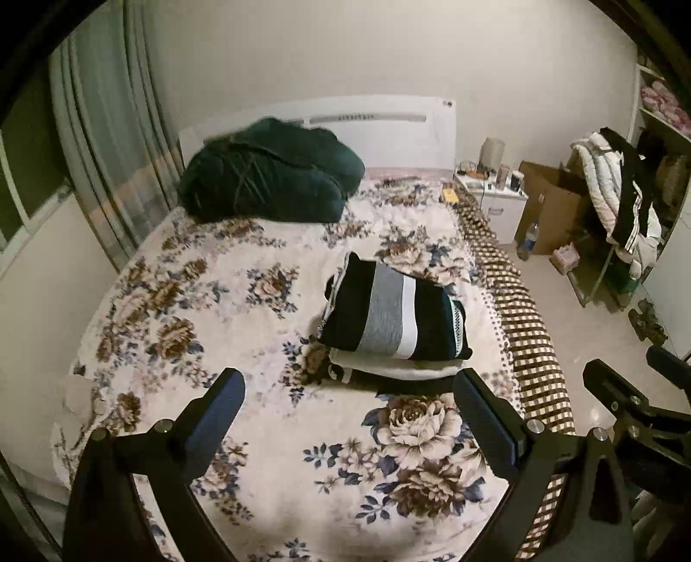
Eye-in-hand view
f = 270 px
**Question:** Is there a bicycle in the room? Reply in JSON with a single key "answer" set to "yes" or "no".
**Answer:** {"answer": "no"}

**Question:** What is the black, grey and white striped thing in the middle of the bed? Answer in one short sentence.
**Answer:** It is a stack of folded fabric or clothing.

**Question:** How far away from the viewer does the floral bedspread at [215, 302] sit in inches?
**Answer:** Roughly 30.4 inches from the viewpoint.

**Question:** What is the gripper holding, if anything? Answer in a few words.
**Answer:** Nothing, it is empty.

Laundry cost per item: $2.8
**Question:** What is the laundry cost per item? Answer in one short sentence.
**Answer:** The laundry cost is $2.8 per item.

